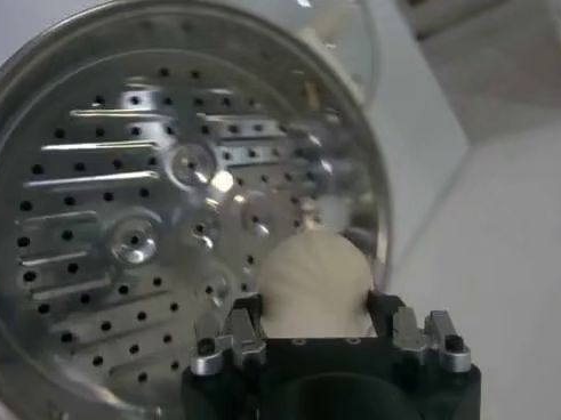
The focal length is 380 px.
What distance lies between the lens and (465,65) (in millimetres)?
1087

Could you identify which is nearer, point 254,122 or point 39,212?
point 39,212

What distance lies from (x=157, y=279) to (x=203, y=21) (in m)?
0.190

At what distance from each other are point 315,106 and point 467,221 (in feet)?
1.370

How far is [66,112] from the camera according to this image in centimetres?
26.4

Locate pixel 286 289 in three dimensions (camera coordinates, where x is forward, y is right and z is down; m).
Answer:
(0.230, 0.004, 0.048)

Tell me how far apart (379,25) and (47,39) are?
0.568 metres

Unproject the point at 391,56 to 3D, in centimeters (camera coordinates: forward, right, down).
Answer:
(64.7, 19.2, -26.5)

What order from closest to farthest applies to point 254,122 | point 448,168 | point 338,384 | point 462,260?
1. point 338,384
2. point 254,122
3. point 462,260
4. point 448,168

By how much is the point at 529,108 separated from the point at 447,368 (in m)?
0.785

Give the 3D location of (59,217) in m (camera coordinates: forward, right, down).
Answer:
(0.262, -0.148, 0.005)

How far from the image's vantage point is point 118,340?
28.2 centimetres

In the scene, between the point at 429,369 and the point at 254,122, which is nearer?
the point at 429,369

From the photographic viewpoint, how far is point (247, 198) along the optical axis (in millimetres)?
337

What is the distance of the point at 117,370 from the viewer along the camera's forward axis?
0.281 metres

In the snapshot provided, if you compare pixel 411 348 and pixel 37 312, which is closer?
pixel 411 348

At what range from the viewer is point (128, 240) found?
0.937ft

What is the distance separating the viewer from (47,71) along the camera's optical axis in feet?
0.745

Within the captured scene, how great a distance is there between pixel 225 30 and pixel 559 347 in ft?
1.500

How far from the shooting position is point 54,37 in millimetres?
203

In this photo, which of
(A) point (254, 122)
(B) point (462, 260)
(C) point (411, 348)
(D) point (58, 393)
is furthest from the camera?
(B) point (462, 260)

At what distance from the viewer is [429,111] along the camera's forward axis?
0.688 meters

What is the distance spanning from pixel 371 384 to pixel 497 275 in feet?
1.534
